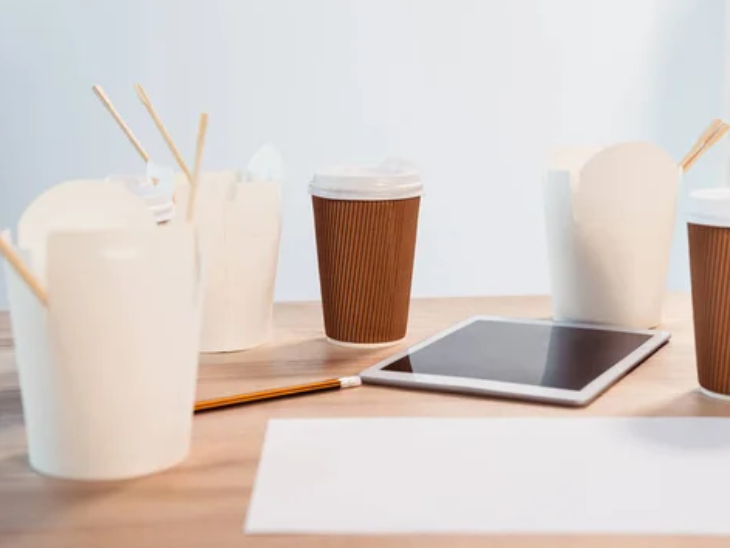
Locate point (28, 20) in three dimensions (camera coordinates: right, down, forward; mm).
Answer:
(-980, -737, 3156)

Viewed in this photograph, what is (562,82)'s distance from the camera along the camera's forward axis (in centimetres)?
320

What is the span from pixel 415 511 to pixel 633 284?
1.85 ft

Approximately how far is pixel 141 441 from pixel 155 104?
2575 millimetres

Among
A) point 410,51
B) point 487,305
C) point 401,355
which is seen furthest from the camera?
point 410,51

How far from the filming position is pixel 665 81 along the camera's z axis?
3244 mm

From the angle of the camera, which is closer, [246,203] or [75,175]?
[246,203]

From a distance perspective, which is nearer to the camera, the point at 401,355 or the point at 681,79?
the point at 401,355

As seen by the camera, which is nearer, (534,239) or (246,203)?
(246,203)

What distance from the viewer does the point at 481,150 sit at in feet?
10.6

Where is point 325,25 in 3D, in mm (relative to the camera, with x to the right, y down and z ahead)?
(-115, -723, 3141)

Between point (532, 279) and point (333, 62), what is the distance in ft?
2.93

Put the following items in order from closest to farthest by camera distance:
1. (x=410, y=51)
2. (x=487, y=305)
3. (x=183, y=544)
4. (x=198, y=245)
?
(x=183, y=544) → (x=198, y=245) → (x=487, y=305) → (x=410, y=51)

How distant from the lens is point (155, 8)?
3.12 meters

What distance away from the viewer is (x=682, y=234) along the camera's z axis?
11.3 feet

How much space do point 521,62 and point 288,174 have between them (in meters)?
0.77

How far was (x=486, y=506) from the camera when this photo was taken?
2.19 ft

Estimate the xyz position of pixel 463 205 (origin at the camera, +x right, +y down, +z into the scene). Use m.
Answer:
(0.30, -0.21, 3.25)

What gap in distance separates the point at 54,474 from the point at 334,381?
27cm

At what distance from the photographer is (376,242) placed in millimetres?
1087

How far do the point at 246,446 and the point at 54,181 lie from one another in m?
2.63

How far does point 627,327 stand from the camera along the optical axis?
1.16 meters

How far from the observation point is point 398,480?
0.71 metres
